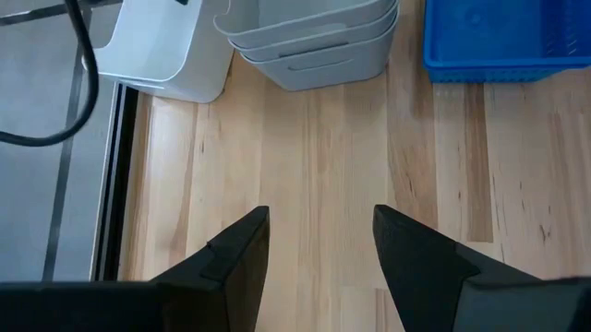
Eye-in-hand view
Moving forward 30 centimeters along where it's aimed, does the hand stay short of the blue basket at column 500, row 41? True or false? False
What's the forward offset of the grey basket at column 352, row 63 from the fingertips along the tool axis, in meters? 0.187 meters
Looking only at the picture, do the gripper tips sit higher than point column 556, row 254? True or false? True
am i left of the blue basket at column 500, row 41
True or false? True
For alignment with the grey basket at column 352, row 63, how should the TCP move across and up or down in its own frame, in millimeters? Right: 38 millimeters / up: 53 millimeters
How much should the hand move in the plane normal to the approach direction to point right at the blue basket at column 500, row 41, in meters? Right: 0.179 meters / up: 0.073 meters
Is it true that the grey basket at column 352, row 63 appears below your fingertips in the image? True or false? False
